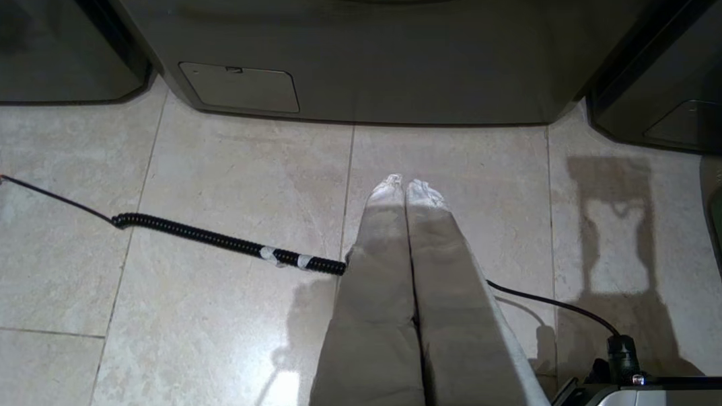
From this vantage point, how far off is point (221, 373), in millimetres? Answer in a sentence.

Along the camera's viewing axis, point (221, 373) is 643 millimetres out.

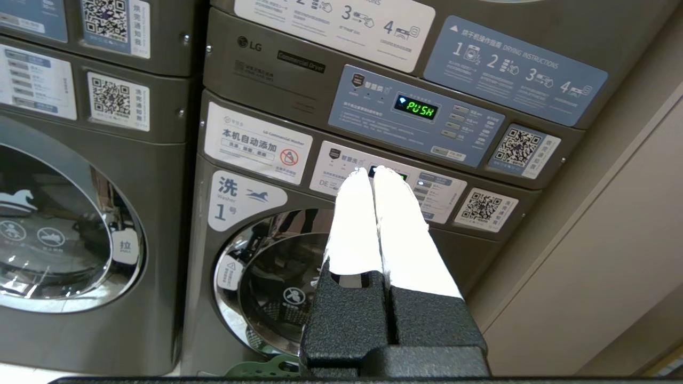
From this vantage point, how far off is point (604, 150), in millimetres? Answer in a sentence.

Along the camera's viewing axis, point (604, 150) is 634 millimetres out.

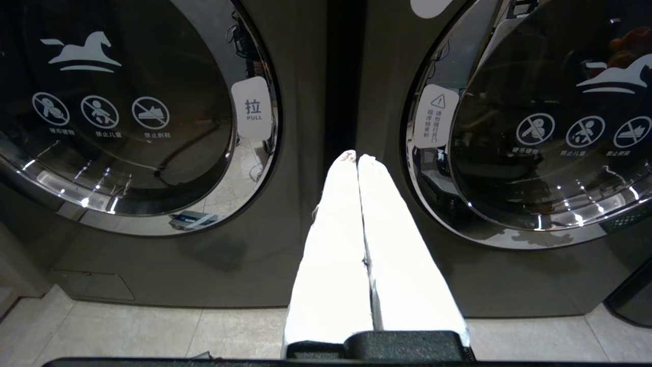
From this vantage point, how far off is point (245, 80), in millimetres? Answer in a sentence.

Along the camera's viewing axis, point (245, 80) is 470 millimetres out.

